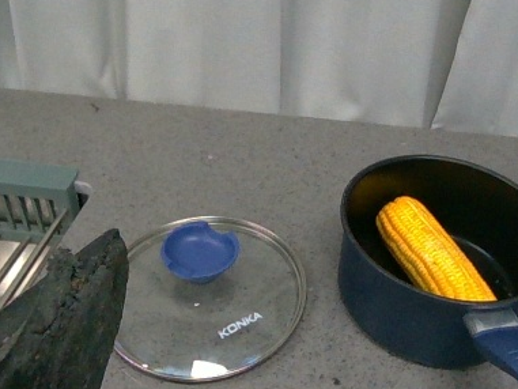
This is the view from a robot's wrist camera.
Q: Required end-effector translation to the lid at (182, 302)?
A. 10.6cm right / 26.6cm up / 24.8cm forward
B. 10.6cm left / 26.6cm down / 24.8cm forward
C. 10.6cm right / 26.6cm down / 24.8cm forward
D. 10.6cm left / 26.6cm up / 24.8cm forward
A: B
